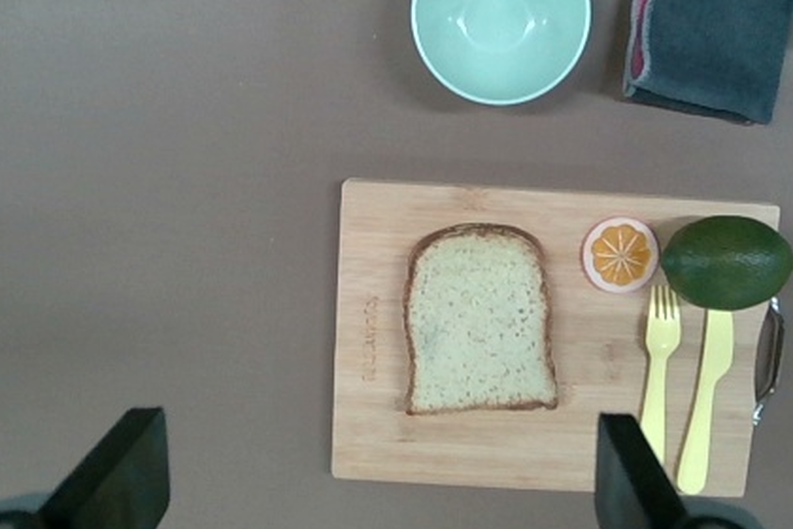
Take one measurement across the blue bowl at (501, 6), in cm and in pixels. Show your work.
True span ≈ 12.1 cm
Opposite edges: (412, 14), (590, 14)
Span in the image = 590 − 412 = 178 px
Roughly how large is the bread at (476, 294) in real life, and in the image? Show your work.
True span ≈ 14.5 cm
Opposite edges: (473, 223), (482, 406)
Span in the image = √((482 − 473)² + (406 − 223)²) = 183 px
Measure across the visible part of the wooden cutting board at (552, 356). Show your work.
True span ≈ 23.9 cm
Opposite edges: (545, 487), (561, 191)
Span in the image = √((561 − 545)² + (487 − 191)²) = 296 px
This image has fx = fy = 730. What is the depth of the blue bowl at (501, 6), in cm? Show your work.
Distance from the camera = focal length × true span / span in the image = 730 × 12.1 / 178 = 49.6 cm
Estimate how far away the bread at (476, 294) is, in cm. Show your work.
Distance from the camera = focal length × true span / span in the image = 730 × 14.5 / 183 = 57.8 cm
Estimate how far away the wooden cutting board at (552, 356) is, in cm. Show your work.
Distance from the camera = focal length × true span / span in the image = 730 × 23.9 / 296 = 58.9 cm
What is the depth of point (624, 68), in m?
0.55
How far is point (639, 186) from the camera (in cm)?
55.8
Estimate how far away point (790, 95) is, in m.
0.55
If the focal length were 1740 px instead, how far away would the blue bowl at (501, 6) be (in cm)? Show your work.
Distance from the camera = focal length × true span / span in the image = 1740 × 12.1 / 178 = 118.3 cm
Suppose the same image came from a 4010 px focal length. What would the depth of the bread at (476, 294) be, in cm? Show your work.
Distance from the camera = focal length × true span / span in the image = 4010 × 14.5 / 183 = 317.7 cm
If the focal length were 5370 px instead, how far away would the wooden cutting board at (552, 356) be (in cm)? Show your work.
Distance from the camera = focal length × true span / span in the image = 5370 × 23.9 / 296 = 433.6 cm
